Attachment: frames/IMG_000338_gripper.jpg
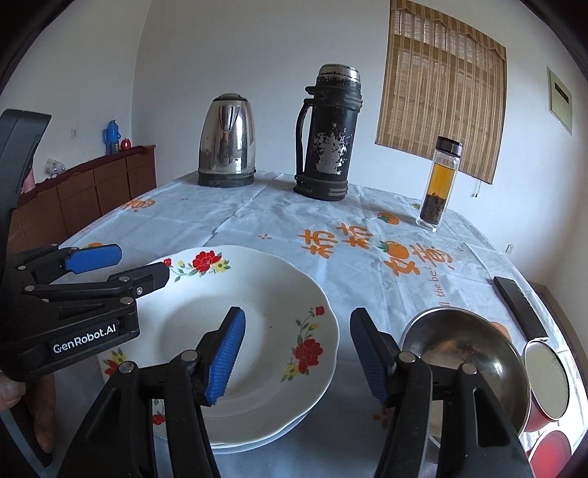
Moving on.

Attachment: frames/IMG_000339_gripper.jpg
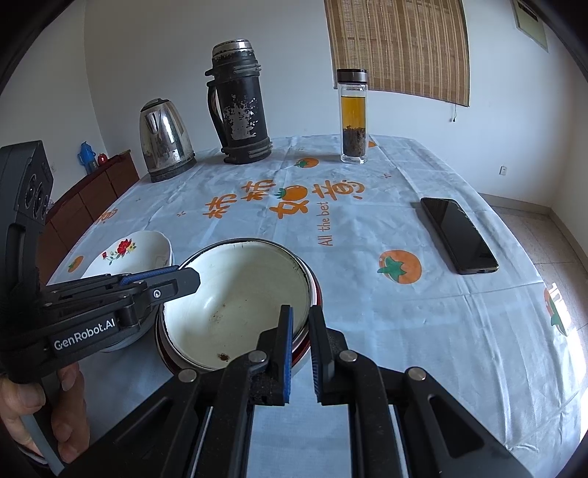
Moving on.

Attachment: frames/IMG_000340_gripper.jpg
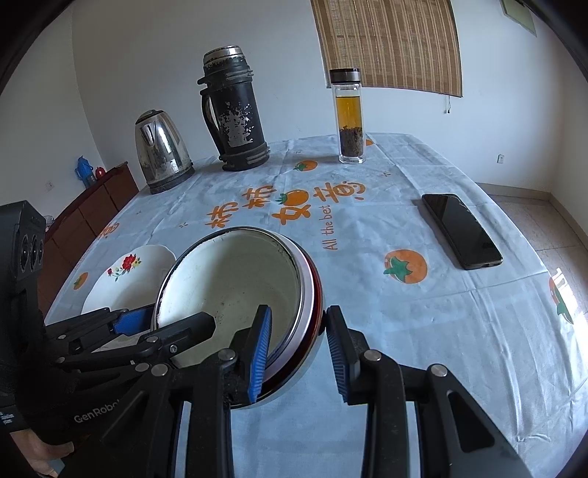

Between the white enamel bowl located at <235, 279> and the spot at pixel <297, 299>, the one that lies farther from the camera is the white enamel bowl located at <235, 279>.
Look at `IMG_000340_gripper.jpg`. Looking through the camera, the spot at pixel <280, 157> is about 0.560m away.
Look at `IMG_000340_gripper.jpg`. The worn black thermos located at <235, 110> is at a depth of 0.433m.
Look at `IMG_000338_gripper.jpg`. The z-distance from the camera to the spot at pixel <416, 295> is 0.254m.
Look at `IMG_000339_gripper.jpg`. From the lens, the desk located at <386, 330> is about 0.184m away.
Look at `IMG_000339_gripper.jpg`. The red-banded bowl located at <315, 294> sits 0.141m from the camera.
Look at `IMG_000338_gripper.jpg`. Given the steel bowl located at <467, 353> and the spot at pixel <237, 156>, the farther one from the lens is the spot at pixel <237, 156>.
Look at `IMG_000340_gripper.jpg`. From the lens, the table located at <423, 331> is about 0.177m away.
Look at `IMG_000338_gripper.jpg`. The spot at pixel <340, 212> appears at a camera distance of 0.460m.
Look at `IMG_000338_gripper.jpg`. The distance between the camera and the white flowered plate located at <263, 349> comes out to 0.157m.
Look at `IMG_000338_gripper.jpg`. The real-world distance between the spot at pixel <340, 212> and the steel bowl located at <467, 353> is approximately 0.374m.
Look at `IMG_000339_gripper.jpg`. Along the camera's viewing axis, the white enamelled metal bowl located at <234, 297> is 0.186m out.
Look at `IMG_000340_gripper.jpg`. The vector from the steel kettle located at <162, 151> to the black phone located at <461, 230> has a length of 0.712m.
